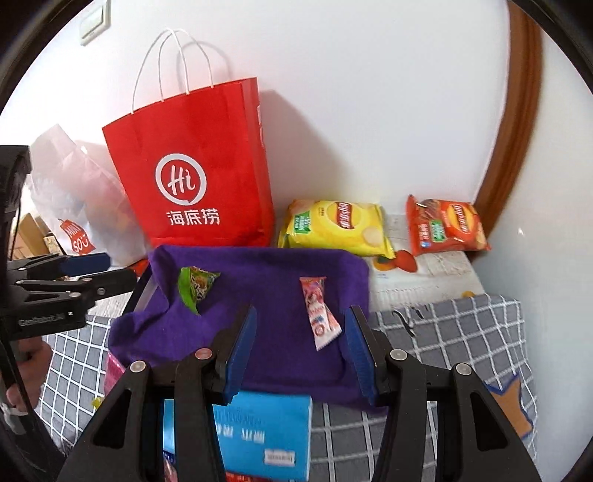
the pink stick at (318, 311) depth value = 0.271 m
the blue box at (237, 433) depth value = 0.149 m
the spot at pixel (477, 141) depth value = 0.314 m
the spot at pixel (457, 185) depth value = 0.393 m
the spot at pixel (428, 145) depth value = 0.341 m
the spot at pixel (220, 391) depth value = 0.061 m
